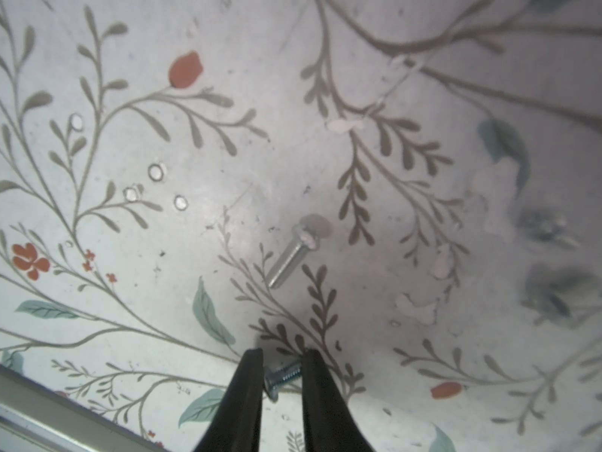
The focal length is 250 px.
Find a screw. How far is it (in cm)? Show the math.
Pixel: (305, 242)
Endpoints: (277, 287), (310, 228)
Size in the image = √((310 - 277)² + (287 - 228)²) = 68 px
Physical size ≈ 2.4 cm
Depth = focal length × physical size / size in the image = 250 × 2.4 / 68 = 8.8 cm
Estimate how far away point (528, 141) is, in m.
0.067
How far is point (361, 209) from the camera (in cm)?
7.9
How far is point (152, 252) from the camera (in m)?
0.093
